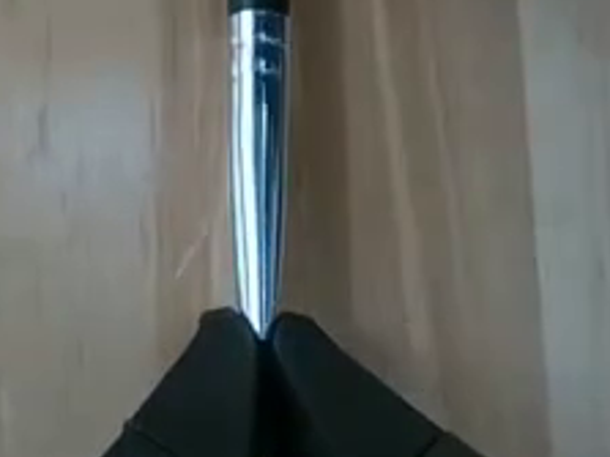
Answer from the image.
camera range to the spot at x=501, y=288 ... 12cm
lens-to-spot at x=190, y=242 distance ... 11cm
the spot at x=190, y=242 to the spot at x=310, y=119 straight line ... 2cm
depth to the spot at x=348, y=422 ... 8cm
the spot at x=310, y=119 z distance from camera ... 11cm
